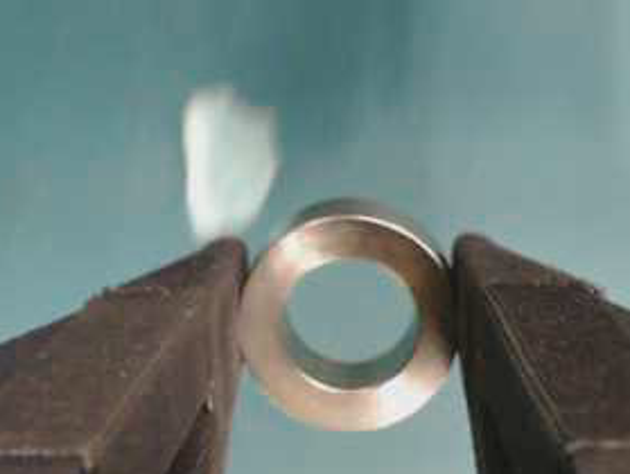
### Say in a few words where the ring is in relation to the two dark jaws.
Between the two jaws

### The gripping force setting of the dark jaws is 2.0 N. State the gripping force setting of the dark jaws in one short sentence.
The gripping force setting of the dark jaws is 2.0 N.

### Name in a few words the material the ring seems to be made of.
Shiny metal

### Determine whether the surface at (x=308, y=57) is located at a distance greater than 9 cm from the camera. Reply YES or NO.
YES

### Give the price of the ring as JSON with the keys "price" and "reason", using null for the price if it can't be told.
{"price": null, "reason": "The photo doesn't show what the ring costs."}

